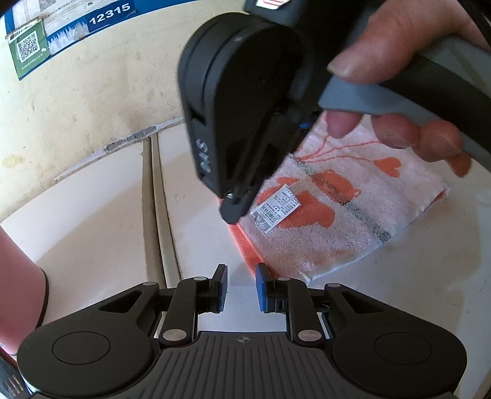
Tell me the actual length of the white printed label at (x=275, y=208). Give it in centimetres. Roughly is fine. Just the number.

5

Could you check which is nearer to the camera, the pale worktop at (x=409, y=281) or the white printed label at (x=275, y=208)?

pale worktop

